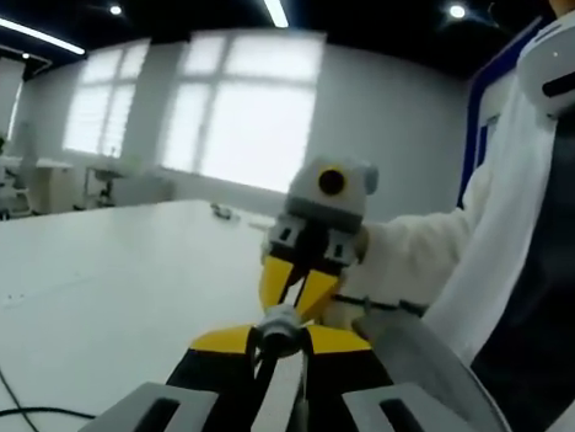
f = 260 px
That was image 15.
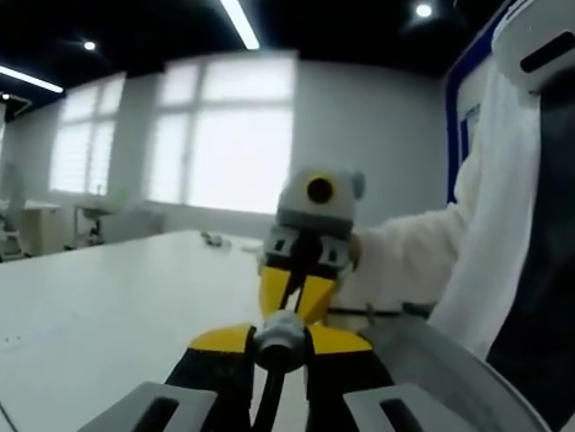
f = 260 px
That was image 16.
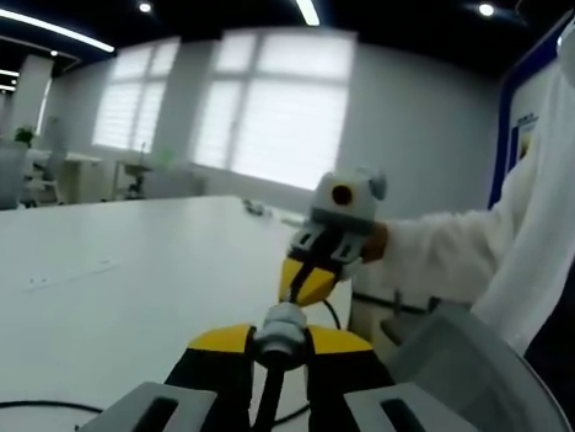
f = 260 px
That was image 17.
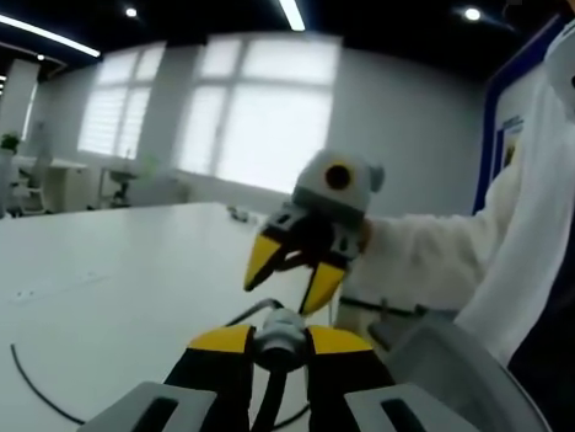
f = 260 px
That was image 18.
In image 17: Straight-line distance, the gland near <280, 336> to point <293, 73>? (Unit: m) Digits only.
2.70
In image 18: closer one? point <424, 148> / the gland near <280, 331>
gland near <280, 331>
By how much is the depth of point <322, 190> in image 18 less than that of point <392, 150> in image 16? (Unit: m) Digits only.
2.04
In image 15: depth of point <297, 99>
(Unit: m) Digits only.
2.34
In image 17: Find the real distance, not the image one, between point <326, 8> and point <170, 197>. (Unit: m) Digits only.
2.40
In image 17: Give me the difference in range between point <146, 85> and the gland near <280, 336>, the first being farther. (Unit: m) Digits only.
2.75
